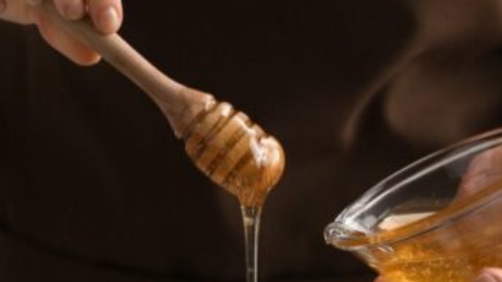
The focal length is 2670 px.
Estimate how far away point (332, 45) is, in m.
1.48
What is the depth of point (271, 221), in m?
1.51
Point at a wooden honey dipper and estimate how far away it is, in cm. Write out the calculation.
Pixel: (193, 117)
Edge pixels: (45, 2), (274, 184)
Apparent span = √((274 - 45)² + (184 - 2)²) = 293 px
True span ≈ 13.7 cm
Distance from the camera = focal length · true span / apparent span = 2670 · 13.7 / 293 = 124.8 cm
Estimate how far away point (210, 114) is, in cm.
124.1
